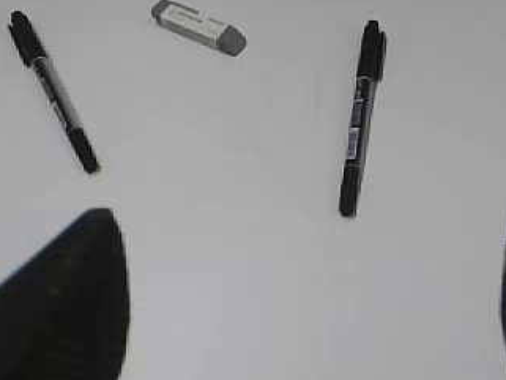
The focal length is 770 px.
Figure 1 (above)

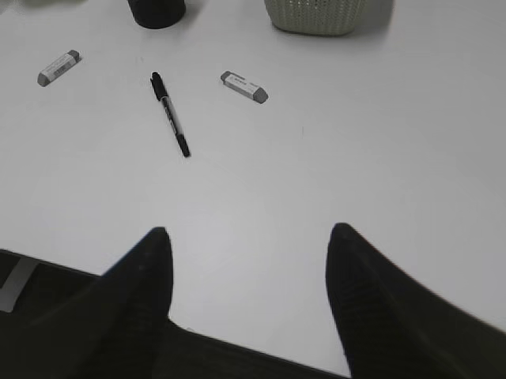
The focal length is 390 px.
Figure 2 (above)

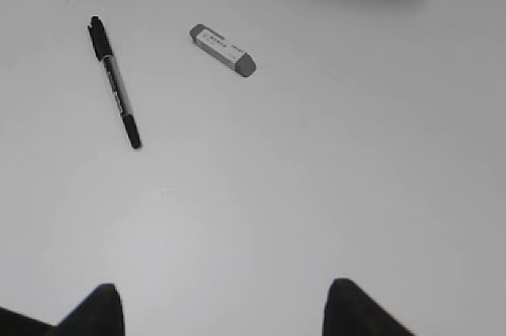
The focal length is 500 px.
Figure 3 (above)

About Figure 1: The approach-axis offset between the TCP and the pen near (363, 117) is 29 cm.
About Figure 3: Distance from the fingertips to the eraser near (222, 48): 35 cm.
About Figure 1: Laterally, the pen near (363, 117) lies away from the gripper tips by 3 cm right.
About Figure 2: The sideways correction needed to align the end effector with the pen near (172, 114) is 9 cm left.
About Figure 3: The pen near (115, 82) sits 33 cm from the gripper's fingertips.
